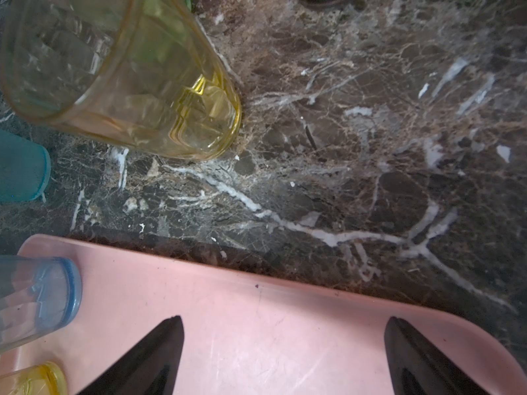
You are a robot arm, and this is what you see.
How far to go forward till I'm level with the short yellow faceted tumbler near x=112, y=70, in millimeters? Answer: 27 millimeters
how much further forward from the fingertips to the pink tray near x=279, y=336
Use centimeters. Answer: 2.5 centimeters
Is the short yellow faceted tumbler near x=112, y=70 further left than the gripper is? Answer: Yes
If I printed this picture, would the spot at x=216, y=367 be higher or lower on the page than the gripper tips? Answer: Lower
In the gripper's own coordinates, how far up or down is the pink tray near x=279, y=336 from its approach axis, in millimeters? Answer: Down by 41 millimeters
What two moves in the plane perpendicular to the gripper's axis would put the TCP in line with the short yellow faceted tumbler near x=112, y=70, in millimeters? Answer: Left by 57 millimeters / up by 92 millimeters
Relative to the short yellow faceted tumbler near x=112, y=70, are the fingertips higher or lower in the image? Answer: Lower
